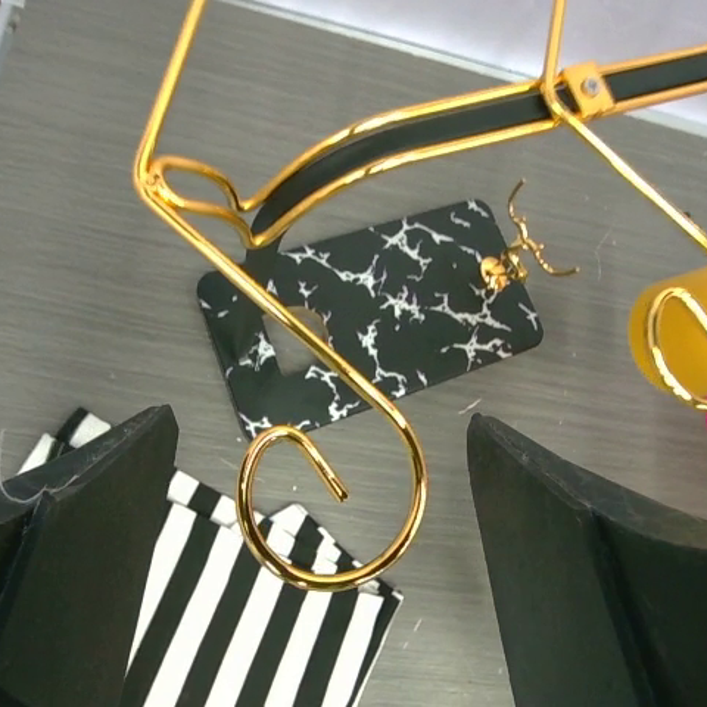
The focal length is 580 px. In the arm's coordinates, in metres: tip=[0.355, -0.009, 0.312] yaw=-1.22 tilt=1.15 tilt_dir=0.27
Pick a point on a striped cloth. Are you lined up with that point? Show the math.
Striped cloth: at (229, 637)
Where the gripper would land, going straight down: (250, 479)
Offset right in the image ≈ -0.011 m
Offset up in the image ≈ -0.108 m
Image right, in the arm's axes = (cos(yaw), sin(yaw)) = (cos(-1.22), sin(-1.22)) = (0.344, -0.939)
Image up, in the arm's axes = (-sin(yaw), cos(yaw)) = (0.939, 0.344)
Move = offset right × image right + offset up × image up = -0.011 × (0.344, -0.939) + (-0.108) × (0.939, 0.344) = (-0.105, -0.027) m
Target = tip + move = (0.355, -0.009) + (-0.105, -0.027) = (0.250, -0.036) m
Distance to move = √((-0.105)² + (-0.027)²) = 0.108 m
Lined up (within 0.02 m)? 0.108 ≥ 0.02, so no
